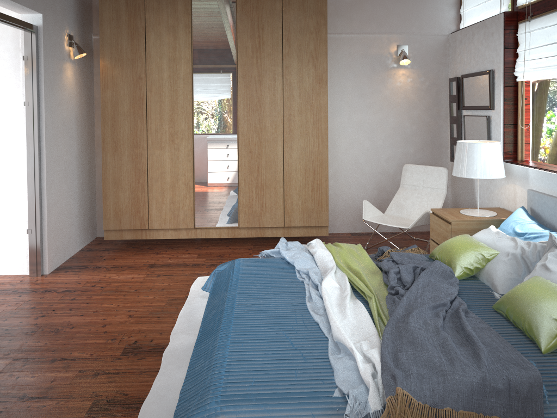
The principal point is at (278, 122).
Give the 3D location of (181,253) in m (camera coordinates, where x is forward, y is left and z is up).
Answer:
(4.57, 0.94, -1.26)

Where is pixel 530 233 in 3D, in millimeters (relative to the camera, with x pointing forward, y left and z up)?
(3137, -1666, -733)

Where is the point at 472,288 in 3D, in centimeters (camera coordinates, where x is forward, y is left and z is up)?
(282, -116, -98)

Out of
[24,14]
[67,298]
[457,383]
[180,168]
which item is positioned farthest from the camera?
[180,168]

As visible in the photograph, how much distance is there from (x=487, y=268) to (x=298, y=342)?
1401 mm

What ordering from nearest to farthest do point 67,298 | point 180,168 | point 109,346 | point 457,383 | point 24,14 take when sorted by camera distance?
1. point 457,383
2. point 109,346
3. point 67,298
4. point 24,14
5. point 180,168

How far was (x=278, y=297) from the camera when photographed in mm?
2712

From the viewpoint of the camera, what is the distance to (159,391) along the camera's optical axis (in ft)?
7.55

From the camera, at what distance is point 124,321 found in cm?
310

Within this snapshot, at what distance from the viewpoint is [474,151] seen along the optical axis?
3716 millimetres

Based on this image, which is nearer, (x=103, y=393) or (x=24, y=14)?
(x=103, y=393)

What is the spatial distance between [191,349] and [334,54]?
11.3 feet

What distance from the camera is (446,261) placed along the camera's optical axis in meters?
3.08

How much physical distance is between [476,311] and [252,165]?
8.38 ft

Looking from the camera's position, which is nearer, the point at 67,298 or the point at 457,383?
the point at 457,383

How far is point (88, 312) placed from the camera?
324cm

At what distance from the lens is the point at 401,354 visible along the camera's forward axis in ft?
6.03

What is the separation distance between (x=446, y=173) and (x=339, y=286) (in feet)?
7.42

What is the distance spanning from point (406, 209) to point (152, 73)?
2843 millimetres

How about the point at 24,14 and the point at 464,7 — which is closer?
the point at 24,14

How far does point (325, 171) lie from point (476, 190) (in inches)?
58.1

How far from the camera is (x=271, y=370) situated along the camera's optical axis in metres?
1.95

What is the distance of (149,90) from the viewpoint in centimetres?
458
